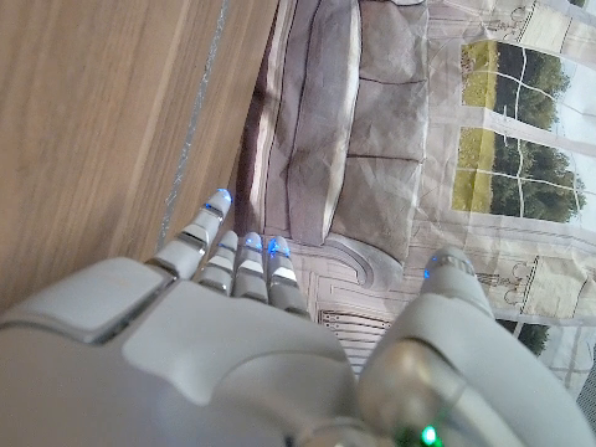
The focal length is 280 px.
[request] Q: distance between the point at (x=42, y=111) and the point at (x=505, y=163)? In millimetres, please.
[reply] 678
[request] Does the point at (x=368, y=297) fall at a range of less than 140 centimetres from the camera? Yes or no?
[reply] yes
